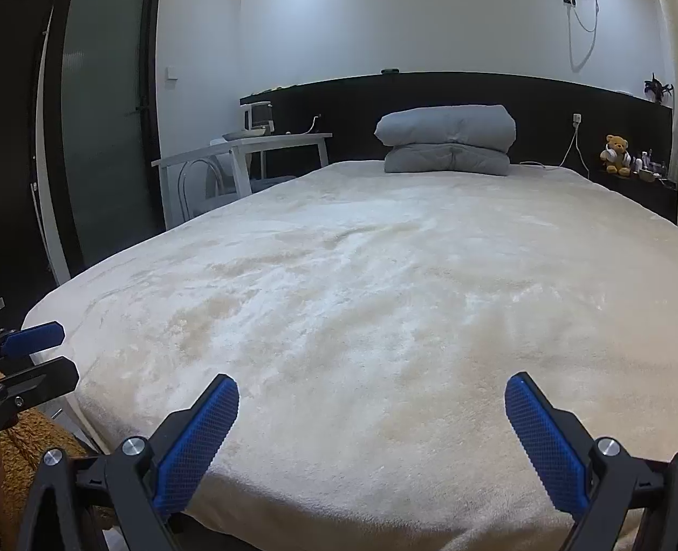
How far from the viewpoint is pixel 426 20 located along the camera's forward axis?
5.177ft

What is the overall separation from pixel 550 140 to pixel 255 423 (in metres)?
2.089

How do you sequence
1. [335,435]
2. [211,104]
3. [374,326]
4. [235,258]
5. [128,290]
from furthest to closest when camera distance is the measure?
1. [211,104]
2. [235,258]
3. [128,290]
4. [374,326]
5. [335,435]

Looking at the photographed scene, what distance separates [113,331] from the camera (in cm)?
35.3

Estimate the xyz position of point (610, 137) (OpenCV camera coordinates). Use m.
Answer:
(1.621, -0.869, 1.372)

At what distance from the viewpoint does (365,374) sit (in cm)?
26.4

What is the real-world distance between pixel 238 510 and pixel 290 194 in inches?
39.65

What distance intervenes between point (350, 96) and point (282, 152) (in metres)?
0.618

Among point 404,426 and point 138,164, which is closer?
point 404,426

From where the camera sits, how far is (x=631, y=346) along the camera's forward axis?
0.703 ft

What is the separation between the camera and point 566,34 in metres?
1.277

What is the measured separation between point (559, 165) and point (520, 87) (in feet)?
1.748

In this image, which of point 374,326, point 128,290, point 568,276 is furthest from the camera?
point 128,290

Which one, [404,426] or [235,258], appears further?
[235,258]

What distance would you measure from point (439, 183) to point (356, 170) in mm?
641

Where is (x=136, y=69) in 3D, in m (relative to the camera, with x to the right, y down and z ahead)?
(-1.100, -1.086, 1.257)

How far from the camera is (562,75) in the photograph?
1.413 metres

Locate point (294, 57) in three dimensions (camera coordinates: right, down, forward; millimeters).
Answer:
(-344, -1528, 1952)

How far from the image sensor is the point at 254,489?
20.3 centimetres

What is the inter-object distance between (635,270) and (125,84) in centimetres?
203.2

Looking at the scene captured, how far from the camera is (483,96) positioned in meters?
1.625

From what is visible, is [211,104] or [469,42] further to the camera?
[211,104]

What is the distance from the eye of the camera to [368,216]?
27.56 inches
